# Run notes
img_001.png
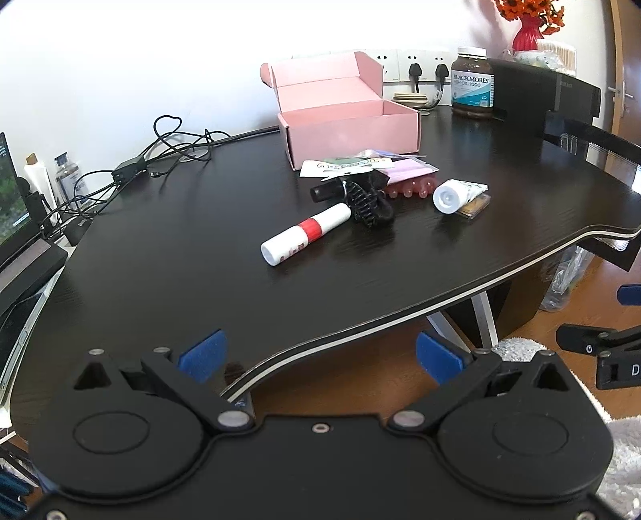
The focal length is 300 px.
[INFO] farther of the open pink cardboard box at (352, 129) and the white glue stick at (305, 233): the open pink cardboard box
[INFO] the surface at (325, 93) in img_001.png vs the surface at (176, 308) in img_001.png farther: the surface at (325, 93) in img_001.png
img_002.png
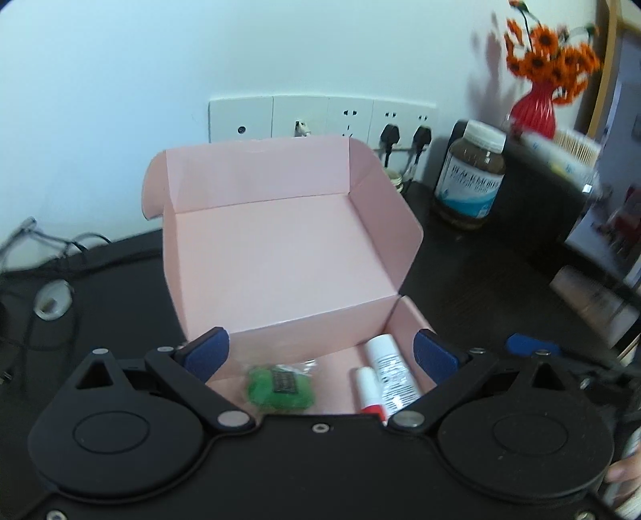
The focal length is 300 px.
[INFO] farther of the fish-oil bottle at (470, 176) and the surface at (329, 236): the fish-oil bottle at (470, 176)
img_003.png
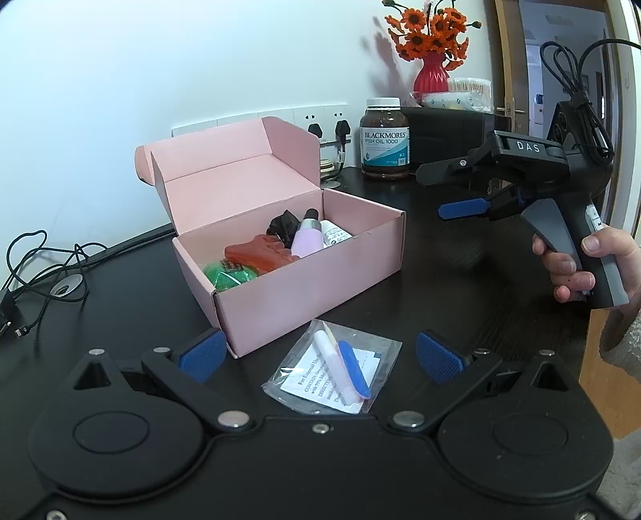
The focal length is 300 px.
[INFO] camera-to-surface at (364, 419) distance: 6.1 cm
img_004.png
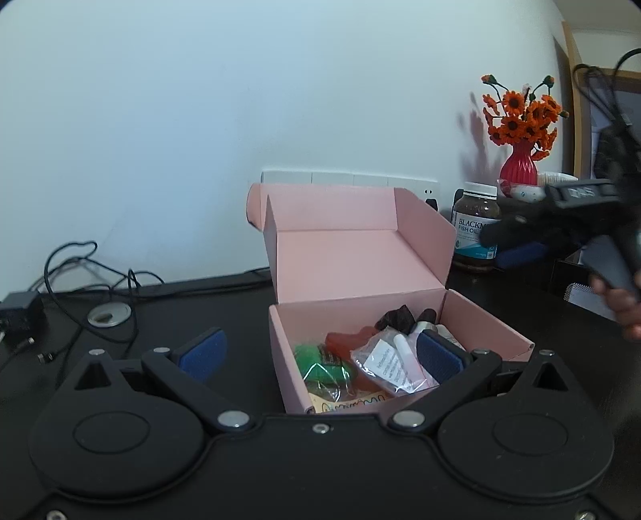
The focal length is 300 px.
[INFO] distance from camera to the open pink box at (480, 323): 23.7 cm
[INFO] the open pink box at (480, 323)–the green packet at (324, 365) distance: 14.4 cm
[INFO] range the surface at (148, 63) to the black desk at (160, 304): 34.8 cm
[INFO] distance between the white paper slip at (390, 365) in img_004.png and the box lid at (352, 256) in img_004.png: 12.7 cm
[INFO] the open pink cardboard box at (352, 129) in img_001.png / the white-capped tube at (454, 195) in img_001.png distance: 17.7 cm
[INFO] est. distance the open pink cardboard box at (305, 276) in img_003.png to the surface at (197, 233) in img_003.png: 12.4 cm
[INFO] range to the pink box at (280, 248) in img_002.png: 24.1 cm
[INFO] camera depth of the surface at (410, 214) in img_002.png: 21.4 cm
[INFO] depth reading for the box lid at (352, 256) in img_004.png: 30.3 cm
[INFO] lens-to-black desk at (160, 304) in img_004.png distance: 33.8 cm
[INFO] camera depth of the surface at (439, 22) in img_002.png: 38.1 cm
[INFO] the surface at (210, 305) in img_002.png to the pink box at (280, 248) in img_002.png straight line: 7.4 cm
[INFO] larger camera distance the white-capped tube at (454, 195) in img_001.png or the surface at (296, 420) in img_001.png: the white-capped tube at (454, 195) in img_001.png
